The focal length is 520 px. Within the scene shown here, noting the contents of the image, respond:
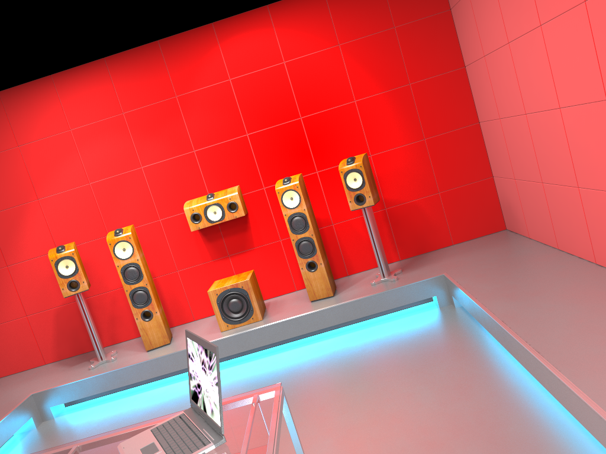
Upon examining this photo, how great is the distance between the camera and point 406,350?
3.50 metres

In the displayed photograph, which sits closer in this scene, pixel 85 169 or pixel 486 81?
pixel 486 81

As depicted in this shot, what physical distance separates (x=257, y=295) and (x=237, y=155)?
128 centimetres

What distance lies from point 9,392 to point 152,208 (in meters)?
1.95

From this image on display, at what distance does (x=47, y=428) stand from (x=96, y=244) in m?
1.60

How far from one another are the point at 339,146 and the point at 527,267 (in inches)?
74.9

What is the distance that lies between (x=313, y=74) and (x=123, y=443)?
3595mm

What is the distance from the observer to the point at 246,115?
4651mm

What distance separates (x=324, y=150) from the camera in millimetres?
4689

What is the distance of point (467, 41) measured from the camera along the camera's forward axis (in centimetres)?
435

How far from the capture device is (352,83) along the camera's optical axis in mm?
4604

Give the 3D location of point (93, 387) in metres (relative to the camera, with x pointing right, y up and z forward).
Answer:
(-1.67, -1.28, 4.19)

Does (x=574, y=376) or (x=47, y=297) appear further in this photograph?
(x=47, y=297)

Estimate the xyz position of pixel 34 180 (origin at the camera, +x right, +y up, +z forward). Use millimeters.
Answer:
(-2435, 426, 4750)

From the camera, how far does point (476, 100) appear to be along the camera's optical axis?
4.56 metres

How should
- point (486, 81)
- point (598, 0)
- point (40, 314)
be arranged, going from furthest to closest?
1. point (40, 314)
2. point (486, 81)
3. point (598, 0)

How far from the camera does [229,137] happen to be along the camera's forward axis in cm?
468

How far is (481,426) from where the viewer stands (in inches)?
95.8

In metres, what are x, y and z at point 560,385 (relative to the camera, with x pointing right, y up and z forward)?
(1.07, -0.66, 2.18)

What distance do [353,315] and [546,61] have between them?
220cm

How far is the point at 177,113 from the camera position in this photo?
15.3 ft

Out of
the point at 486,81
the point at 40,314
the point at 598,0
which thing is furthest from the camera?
the point at 40,314
